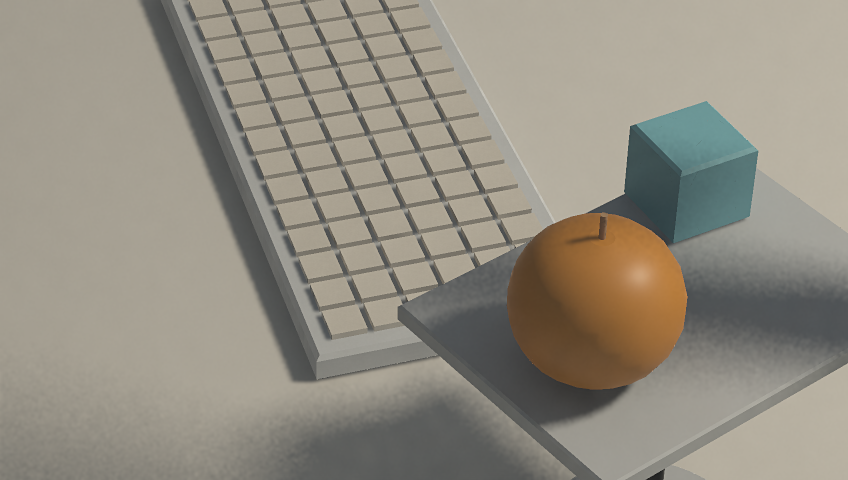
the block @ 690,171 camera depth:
920 mm
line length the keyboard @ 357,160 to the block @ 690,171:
272 mm
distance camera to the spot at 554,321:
844 mm
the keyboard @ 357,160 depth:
1159 mm
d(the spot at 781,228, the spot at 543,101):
294 mm
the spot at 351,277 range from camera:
1096 mm
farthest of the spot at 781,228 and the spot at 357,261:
the spot at 357,261
